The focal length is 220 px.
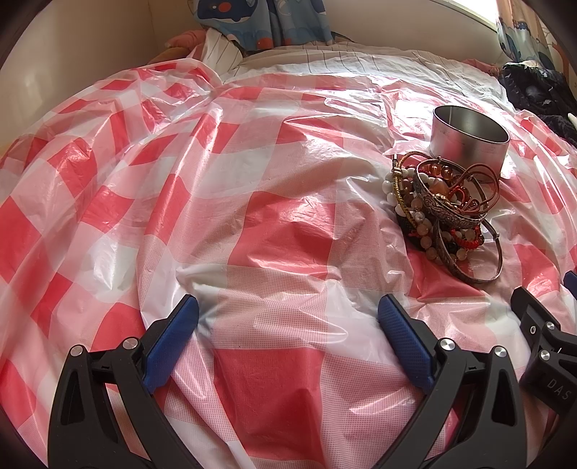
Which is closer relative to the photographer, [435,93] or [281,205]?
[281,205]

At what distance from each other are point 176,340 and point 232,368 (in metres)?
0.028

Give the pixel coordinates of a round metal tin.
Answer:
[468, 141]

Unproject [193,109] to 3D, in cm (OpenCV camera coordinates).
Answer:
(-18.4, -24.7, 35.7)

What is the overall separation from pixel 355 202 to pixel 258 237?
0.217 ft

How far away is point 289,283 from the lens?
11.3cm

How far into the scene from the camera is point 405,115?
25.0 cm

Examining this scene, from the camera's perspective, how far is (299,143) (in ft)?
0.567

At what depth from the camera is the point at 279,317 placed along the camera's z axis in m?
0.096

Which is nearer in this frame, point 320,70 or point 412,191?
point 412,191

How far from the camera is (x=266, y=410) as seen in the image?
70 mm

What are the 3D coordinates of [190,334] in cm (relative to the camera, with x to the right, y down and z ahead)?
(-4.7, 4.9, 9.4)

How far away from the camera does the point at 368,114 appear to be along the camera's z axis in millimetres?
221

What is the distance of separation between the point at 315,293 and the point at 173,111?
41.5 cm

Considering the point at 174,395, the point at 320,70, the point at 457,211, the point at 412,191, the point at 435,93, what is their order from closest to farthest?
the point at 174,395 < the point at 457,211 < the point at 412,191 < the point at 435,93 < the point at 320,70

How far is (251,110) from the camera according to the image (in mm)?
229

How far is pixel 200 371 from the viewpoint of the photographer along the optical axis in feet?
0.272

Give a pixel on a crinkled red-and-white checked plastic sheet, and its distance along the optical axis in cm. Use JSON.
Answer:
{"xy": [281, 223], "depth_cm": 13.4}

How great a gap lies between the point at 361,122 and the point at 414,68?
0.622m
